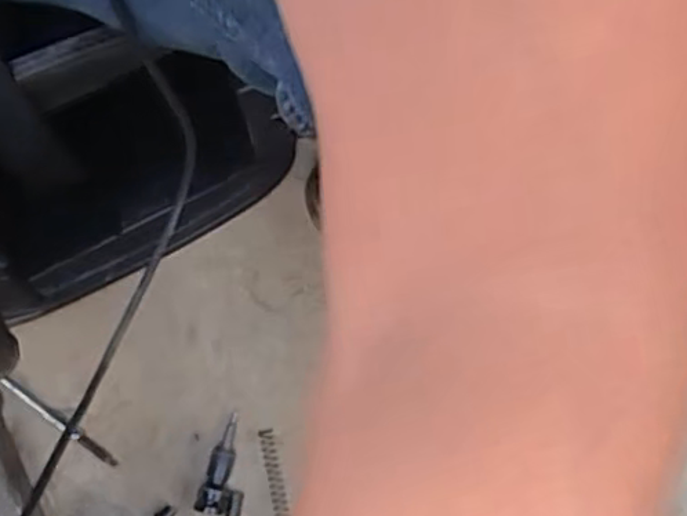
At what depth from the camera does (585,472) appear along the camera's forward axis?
107 millimetres

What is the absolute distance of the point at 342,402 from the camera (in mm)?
139

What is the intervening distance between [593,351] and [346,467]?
0.048 metres

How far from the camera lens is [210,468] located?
1.984 feet

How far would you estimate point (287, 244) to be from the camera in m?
0.652

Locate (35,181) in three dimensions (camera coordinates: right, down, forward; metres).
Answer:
(-0.182, -0.045, 0.486)

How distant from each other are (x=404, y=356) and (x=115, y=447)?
549mm

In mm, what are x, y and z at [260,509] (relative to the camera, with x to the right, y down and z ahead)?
(-64, 193, 605)

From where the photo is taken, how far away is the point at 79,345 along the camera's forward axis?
2.116ft

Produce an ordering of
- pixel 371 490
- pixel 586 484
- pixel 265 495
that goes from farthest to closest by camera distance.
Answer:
pixel 265 495 > pixel 371 490 > pixel 586 484

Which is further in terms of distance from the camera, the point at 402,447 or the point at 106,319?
the point at 106,319

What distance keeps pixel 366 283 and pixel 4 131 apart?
0.374 m

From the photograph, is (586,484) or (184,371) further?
(184,371)

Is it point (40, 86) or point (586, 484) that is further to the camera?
point (40, 86)

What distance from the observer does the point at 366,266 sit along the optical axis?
0.447 feet

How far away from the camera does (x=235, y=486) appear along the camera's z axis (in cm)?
60.9

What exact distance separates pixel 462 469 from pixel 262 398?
530 mm

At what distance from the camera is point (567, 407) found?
0.109 meters

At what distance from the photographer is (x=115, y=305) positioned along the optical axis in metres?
0.658

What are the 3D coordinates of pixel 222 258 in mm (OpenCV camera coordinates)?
(-98, 1, 653)

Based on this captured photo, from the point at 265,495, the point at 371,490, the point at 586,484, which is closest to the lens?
the point at 586,484

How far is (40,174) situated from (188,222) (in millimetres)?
168
